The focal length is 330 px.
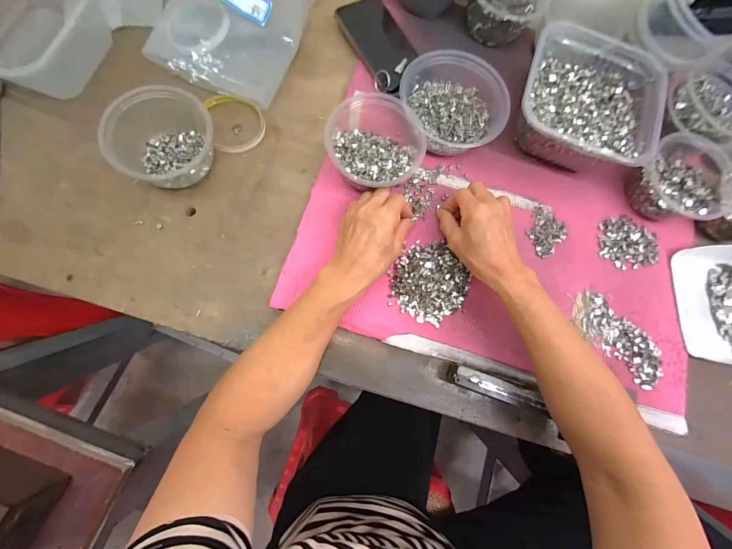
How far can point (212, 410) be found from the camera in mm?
323

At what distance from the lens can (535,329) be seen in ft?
1.071

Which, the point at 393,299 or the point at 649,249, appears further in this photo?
the point at 649,249

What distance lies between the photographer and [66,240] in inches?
14.97

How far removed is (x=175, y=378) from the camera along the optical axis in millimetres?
1015

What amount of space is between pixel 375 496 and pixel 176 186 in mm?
494

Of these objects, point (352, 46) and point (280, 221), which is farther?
point (352, 46)

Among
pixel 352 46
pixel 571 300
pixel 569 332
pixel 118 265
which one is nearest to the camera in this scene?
pixel 569 332

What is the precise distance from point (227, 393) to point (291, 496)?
315 mm

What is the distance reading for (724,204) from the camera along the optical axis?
41.7cm

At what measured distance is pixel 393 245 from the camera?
0.361 m

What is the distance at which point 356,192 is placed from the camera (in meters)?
0.419

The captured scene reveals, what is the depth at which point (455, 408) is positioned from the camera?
39.2 centimetres

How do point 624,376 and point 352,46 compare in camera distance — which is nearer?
point 624,376

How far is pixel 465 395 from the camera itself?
395 mm

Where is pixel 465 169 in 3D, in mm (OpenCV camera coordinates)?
(136, -144, 449)

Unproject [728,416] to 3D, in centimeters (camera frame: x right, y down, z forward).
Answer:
(46.9, 18.3, 42.5)

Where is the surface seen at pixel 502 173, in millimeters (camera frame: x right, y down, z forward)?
(189, -140, 454)

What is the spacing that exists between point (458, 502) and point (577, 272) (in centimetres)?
89.2

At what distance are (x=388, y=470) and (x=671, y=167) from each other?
2.037ft

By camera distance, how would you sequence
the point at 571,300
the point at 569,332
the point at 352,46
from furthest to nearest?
the point at 352,46 > the point at 571,300 > the point at 569,332

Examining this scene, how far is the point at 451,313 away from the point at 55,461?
472 mm

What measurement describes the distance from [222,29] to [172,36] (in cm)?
6.3
